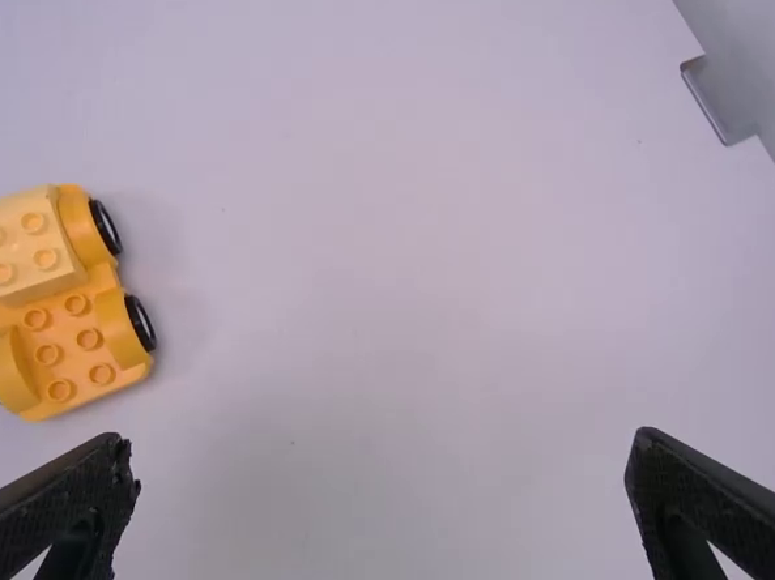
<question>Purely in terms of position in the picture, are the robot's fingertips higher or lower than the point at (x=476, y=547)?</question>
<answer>higher</answer>
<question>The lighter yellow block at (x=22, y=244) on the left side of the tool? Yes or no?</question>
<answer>yes</answer>
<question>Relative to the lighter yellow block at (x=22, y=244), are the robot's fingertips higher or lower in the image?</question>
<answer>lower</answer>
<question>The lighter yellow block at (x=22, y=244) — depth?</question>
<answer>0.20 metres</answer>
